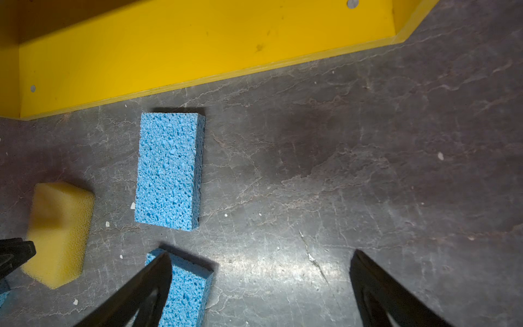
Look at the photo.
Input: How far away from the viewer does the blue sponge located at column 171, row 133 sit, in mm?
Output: 204 mm
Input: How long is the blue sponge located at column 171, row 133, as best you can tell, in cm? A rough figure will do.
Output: 12 cm
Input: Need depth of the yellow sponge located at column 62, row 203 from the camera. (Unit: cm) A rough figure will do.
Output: 23 cm
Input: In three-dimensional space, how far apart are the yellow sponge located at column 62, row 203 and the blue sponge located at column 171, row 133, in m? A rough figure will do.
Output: 0.17 m
